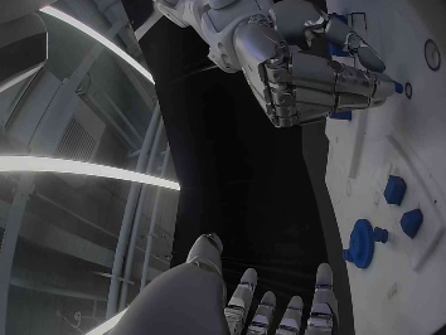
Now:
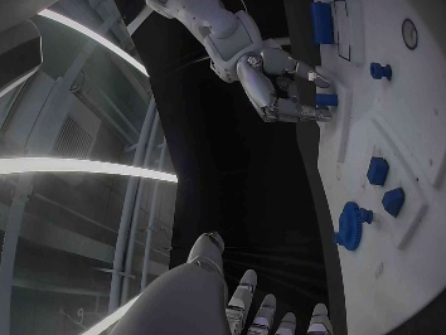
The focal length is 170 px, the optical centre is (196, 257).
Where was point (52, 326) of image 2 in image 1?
[48, 328]
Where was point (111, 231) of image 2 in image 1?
[112, 235]
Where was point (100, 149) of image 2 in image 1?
[103, 153]
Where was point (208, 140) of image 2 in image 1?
[212, 149]
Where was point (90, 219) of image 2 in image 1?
[90, 223]
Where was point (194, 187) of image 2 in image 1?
[196, 194]
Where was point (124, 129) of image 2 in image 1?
[128, 134]
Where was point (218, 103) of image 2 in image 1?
[223, 113]
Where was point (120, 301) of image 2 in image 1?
[118, 307]
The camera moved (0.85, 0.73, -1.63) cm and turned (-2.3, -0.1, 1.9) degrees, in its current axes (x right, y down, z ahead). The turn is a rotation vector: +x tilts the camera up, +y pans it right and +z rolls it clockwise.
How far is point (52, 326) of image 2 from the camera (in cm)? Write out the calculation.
In image 1: (48, 328)
Lens distortion: too large to triangulate
Estimated depth ≈ 171.5 cm
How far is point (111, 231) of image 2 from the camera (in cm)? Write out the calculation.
In image 1: (112, 235)
Lens distortion: too large to triangulate
Estimated depth ≈ 240.5 cm
